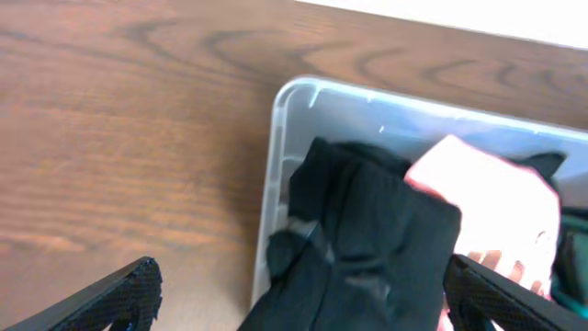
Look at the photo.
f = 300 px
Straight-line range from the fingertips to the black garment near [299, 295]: 8.3 cm.
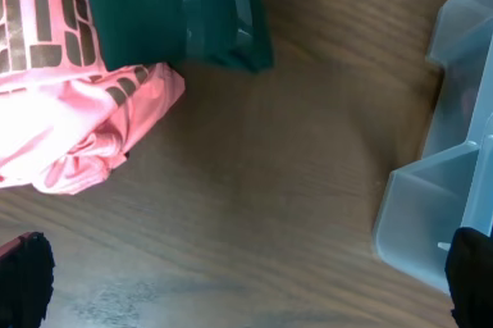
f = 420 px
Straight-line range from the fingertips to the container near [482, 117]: 17.6 cm.
